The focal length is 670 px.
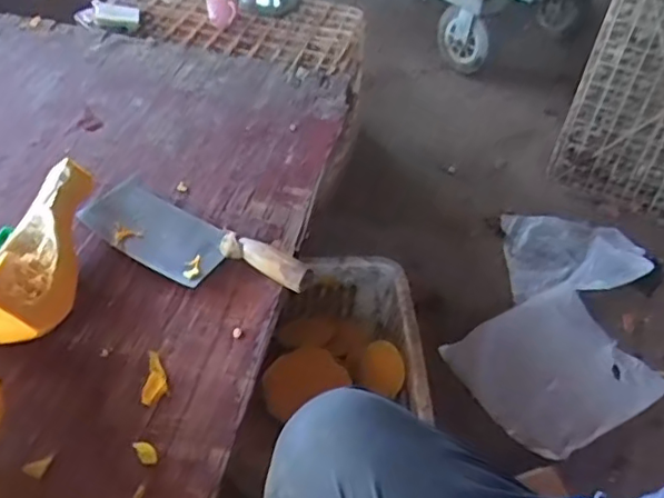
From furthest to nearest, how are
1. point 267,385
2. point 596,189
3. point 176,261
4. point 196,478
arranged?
1. point 596,189
2. point 267,385
3. point 176,261
4. point 196,478

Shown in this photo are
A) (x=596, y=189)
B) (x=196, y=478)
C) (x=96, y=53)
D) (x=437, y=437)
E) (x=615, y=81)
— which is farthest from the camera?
(x=596, y=189)

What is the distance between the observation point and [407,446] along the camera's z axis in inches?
19.12

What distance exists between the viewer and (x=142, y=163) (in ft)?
2.779

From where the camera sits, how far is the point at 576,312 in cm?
120.4

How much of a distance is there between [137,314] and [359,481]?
0.332 metres

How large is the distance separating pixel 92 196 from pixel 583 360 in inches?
32.41

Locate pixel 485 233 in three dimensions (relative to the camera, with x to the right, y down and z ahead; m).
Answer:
(0.309, -0.030, 1.337)

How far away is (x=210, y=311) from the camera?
0.701 m

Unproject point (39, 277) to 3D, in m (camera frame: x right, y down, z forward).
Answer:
(-0.283, 0.027, 0.647)

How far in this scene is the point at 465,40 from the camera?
1727 millimetres

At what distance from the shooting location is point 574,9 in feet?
6.410

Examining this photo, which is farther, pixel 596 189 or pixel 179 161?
pixel 596 189

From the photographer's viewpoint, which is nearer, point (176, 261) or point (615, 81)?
point (176, 261)

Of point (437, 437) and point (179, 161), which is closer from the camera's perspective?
point (437, 437)

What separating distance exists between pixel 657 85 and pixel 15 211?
1.086 metres

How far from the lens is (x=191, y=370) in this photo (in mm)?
650

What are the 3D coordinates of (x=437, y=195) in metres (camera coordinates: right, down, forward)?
(0.222, -0.113, 1.395)

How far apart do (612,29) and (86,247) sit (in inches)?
38.71

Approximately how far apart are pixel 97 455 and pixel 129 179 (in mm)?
351

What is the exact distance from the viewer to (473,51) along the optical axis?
5.707ft

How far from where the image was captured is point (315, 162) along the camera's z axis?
0.891m

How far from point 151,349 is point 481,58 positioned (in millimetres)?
1350
